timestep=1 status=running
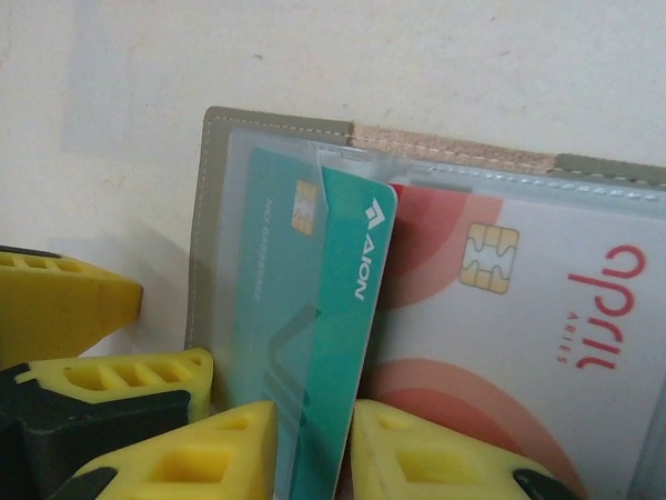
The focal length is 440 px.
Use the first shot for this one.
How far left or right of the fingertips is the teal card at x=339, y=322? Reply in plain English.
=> The arm's lateral step to align the jaws with the teal card at x=339, y=322 is 0.2 inches right.
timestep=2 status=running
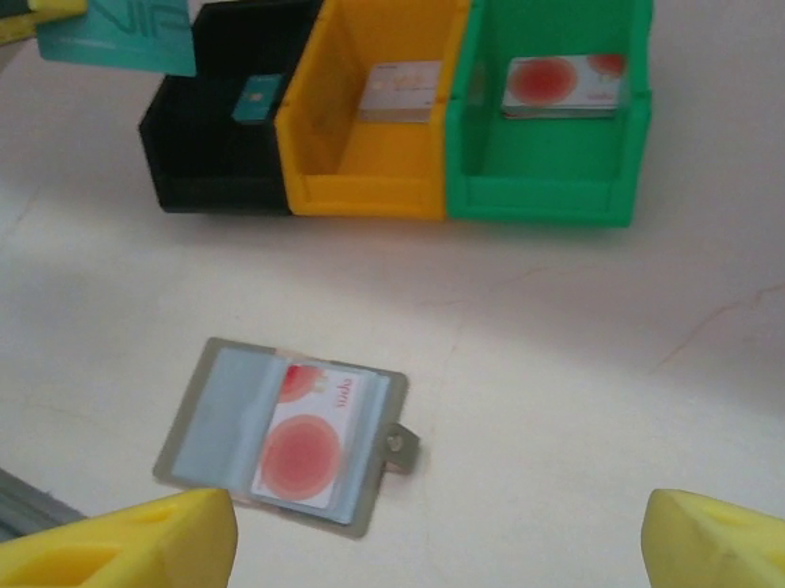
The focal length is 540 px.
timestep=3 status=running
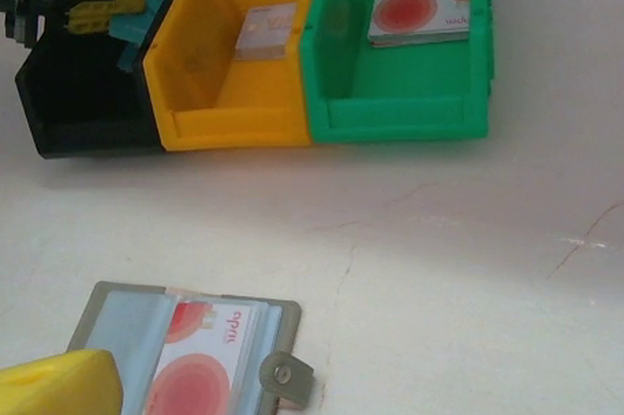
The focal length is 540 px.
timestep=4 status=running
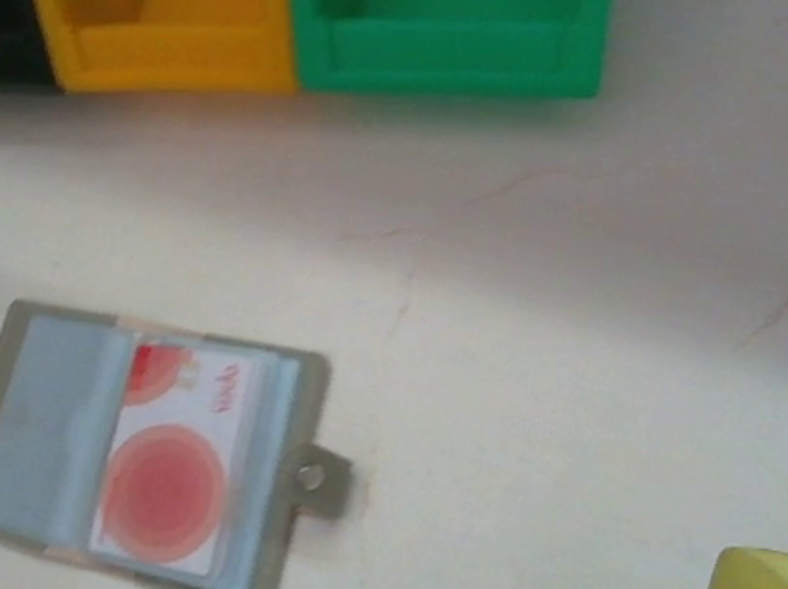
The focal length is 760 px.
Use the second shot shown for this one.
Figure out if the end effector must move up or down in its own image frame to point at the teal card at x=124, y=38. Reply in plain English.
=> In image space, the end effector points at the teal card at x=124, y=38 after moving up.
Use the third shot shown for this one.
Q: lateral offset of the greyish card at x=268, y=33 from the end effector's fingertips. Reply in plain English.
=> The side offset from the fingertips to the greyish card at x=268, y=33 works out to 4.0 inches left.
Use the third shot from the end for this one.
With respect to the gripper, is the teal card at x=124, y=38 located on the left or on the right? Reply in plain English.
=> To grasp the teal card at x=124, y=38, the jaws have to slide left.
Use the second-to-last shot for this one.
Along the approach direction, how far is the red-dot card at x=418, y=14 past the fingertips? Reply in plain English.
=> The approach depth from the fingertips to the red-dot card at x=418, y=14 is about 15.2 inches.
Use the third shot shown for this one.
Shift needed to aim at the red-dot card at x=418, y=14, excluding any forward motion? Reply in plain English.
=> Getting the TCP in line with the red-dot card at x=418, y=14 takes 1.1 inches right and 0.1 inches up.
